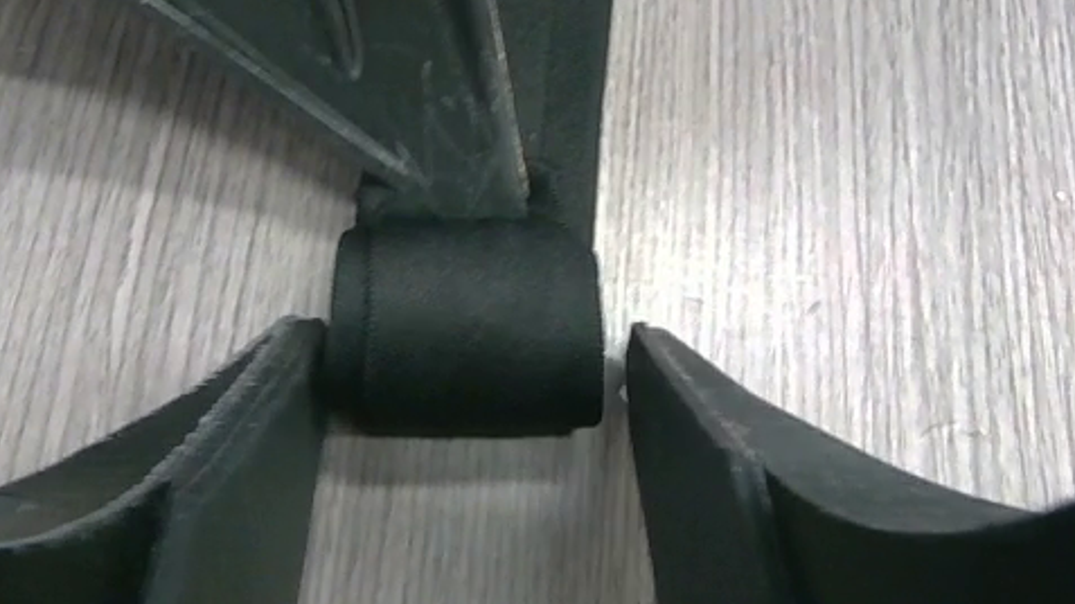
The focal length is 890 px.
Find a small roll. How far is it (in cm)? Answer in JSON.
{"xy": [463, 321], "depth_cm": 13.4}
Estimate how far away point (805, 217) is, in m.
0.168
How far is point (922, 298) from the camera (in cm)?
16.5
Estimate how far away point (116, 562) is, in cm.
6.5
